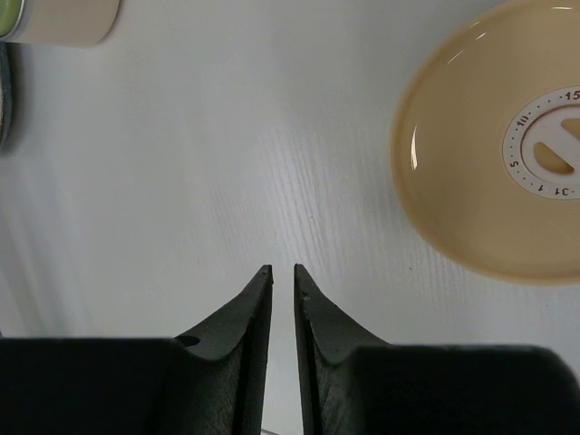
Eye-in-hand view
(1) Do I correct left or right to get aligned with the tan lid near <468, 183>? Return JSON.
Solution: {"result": "right"}
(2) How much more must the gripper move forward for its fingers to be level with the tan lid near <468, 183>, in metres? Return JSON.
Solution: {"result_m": 0.034}
